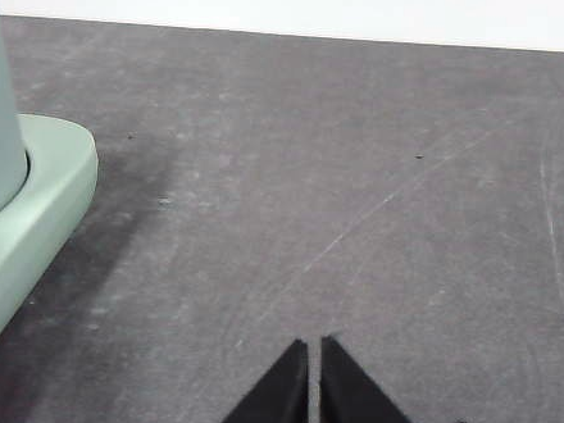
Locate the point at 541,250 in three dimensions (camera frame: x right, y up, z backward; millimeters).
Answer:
(159, -24, -347)

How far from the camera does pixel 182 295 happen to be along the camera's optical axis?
30.7 centimetres

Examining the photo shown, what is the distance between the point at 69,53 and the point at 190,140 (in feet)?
0.78

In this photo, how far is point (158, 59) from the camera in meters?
0.60

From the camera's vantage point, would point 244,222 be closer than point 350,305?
No

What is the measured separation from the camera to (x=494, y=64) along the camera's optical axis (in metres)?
0.63

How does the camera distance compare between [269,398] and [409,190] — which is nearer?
[269,398]

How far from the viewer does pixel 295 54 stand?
633mm

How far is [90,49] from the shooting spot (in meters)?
0.62

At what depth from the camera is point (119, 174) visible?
16.10 inches

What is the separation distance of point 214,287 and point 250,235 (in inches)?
2.02

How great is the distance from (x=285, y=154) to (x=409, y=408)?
0.24m

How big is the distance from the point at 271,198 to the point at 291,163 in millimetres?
50

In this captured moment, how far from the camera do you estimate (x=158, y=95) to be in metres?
0.53

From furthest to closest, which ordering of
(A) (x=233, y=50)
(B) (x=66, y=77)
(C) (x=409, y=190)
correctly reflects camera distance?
1. (A) (x=233, y=50)
2. (B) (x=66, y=77)
3. (C) (x=409, y=190)

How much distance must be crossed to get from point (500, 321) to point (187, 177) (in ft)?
0.74

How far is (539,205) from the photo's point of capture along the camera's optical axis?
1.279ft

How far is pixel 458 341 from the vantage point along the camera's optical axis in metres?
0.28

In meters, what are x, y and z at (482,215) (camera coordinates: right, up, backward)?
(0.133, -0.003, -0.377)

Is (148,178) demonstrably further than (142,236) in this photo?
Yes

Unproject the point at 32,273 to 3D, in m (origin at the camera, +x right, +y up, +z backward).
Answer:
(-0.113, -0.028, -0.269)

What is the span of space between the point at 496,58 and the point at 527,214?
0.33 meters

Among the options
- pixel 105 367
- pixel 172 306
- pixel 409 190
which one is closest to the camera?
pixel 105 367
